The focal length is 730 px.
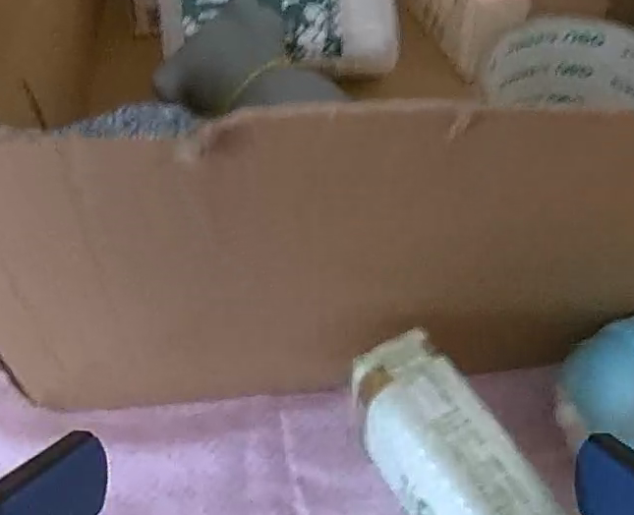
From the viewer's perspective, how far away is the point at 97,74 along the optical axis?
280 mm

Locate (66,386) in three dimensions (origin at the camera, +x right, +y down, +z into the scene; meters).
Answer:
(-0.066, 0.034, 0.182)

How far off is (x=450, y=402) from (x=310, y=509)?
5.4 centimetres

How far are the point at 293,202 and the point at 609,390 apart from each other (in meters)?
0.087

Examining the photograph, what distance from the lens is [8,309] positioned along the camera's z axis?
150 mm

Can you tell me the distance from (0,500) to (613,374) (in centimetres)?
13.0

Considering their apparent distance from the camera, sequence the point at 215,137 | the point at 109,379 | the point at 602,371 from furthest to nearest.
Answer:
the point at 109,379 → the point at 602,371 → the point at 215,137

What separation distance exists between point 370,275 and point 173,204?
0.044 metres

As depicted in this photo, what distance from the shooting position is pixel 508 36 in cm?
22.4

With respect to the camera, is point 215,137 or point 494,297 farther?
point 494,297

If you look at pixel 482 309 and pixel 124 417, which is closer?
pixel 482 309

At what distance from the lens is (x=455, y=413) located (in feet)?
0.479

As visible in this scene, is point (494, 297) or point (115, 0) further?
point (115, 0)

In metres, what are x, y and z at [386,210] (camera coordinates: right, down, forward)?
(0.012, -0.008, 0.130)

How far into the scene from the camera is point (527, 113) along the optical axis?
0.368ft

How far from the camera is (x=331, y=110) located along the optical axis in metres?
0.109

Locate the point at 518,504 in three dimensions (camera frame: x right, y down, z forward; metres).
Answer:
(0.039, 0.048, 0.134)

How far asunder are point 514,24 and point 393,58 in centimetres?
5.0

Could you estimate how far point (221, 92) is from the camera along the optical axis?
0.207 meters

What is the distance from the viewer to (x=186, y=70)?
0.207 metres

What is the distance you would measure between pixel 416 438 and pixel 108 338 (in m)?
0.072

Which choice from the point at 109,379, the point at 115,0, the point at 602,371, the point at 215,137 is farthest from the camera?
the point at 115,0

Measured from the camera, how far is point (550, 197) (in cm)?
13.0
